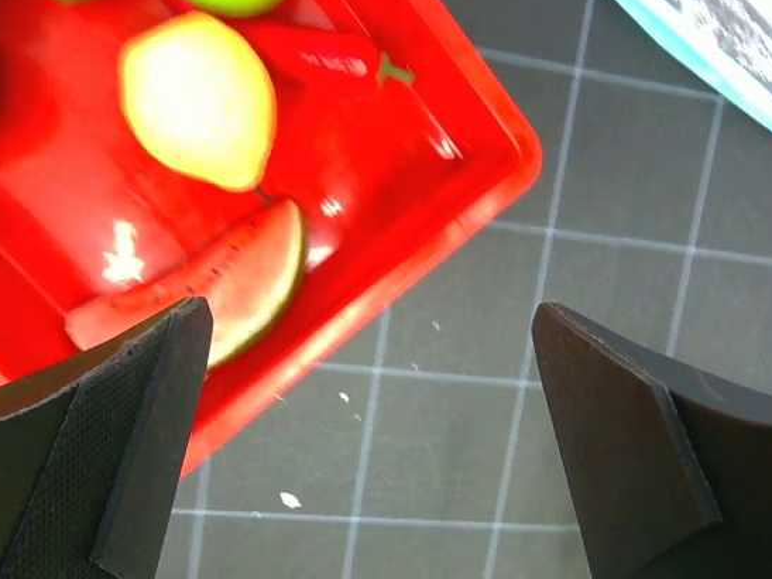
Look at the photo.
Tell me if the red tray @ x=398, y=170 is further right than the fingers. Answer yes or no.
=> yes
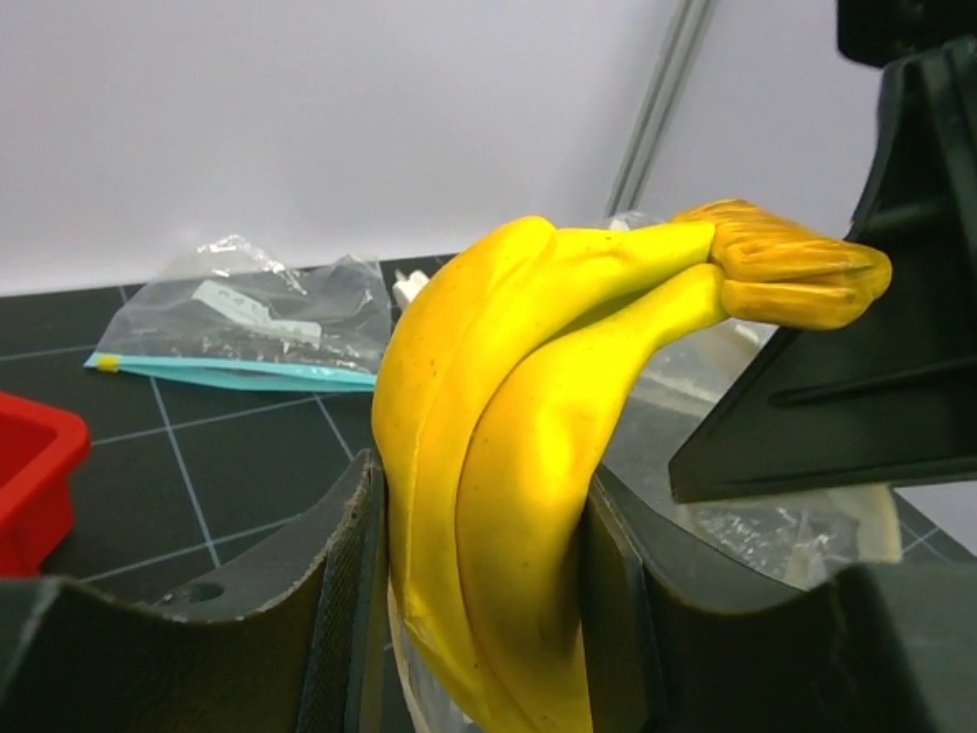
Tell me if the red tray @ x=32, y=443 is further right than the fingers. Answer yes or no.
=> no
